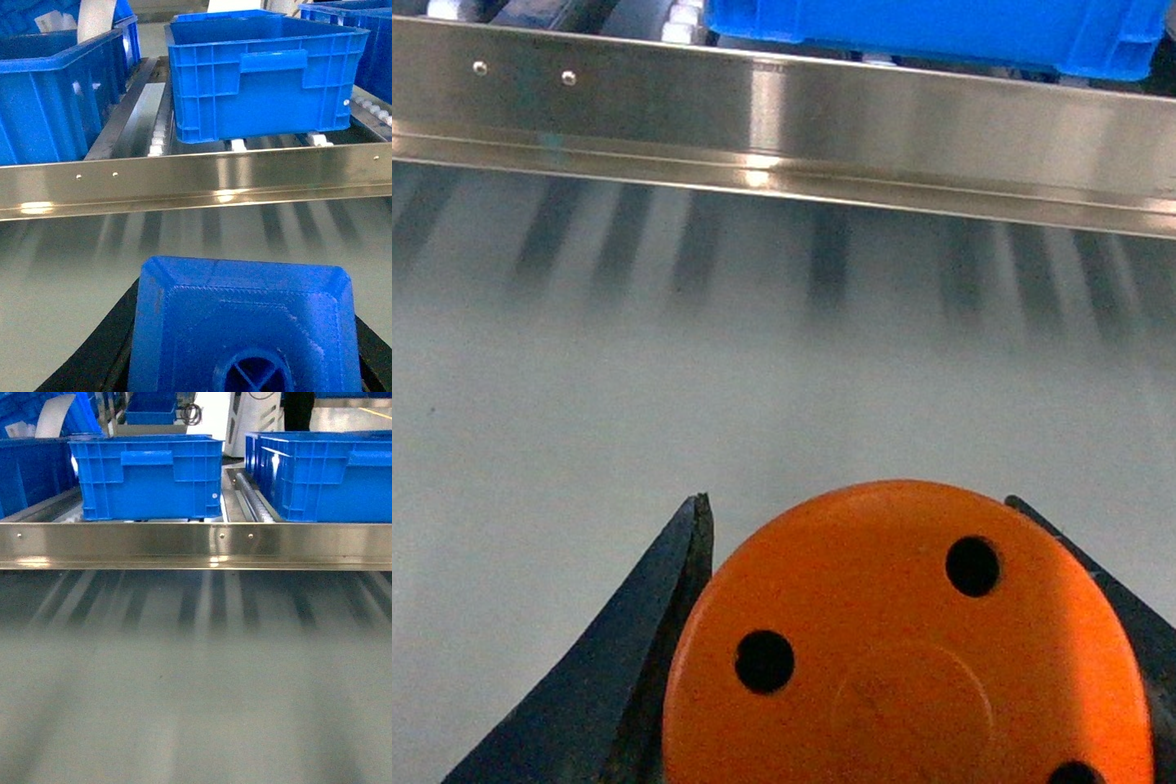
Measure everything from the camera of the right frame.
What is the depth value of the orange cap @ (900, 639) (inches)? 2.5 inches
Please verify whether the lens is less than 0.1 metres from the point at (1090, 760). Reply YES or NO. YES
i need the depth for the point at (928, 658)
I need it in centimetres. 6.3 centimetres
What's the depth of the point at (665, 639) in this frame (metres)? 0.069 metres
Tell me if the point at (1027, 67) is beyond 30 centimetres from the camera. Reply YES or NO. YES
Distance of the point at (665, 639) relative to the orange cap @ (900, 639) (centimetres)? 2.5 centimetres
